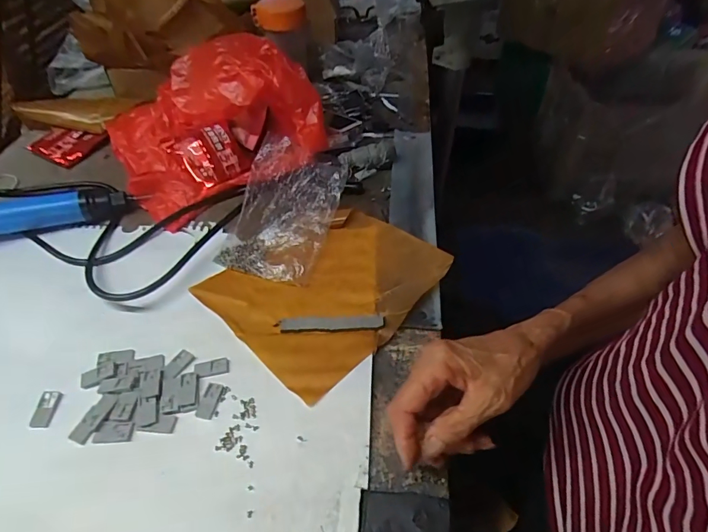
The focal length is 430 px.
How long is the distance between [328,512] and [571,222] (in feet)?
5.01

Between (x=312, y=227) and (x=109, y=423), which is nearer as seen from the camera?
(x=109, y=423)

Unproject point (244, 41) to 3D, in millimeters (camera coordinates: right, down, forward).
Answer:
(-141, -287, 550)

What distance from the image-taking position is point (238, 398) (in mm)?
345

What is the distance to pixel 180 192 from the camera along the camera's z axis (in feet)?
1.72

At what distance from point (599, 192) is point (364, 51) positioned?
3.756ft

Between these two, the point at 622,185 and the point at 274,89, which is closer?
the point at 274,89

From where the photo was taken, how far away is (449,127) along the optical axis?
34.16 inches

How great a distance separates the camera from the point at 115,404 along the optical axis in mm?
342

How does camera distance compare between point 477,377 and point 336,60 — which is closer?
point 477,377

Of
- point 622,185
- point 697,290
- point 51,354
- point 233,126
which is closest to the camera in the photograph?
point 697,290

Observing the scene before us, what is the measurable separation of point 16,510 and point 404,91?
2.286 ft

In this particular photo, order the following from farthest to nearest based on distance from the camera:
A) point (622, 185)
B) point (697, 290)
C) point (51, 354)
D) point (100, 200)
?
1. point (622, 185)
2. point (100, 200)
3. point (51, 354)
4. point (697, 290)

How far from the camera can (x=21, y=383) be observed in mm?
361

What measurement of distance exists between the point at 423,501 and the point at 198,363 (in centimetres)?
21.1

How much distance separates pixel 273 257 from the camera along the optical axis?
17.43 inches

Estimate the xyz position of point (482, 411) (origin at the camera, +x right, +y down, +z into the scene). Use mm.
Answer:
(79, 89, 263)

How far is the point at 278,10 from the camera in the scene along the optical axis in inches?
23.70

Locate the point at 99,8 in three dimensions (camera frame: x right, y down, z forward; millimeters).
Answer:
(-452, -456, 762)

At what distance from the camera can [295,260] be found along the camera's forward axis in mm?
437

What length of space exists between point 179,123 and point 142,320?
28.8cm

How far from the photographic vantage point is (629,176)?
1.49 m

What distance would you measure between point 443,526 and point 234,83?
0.49 meters
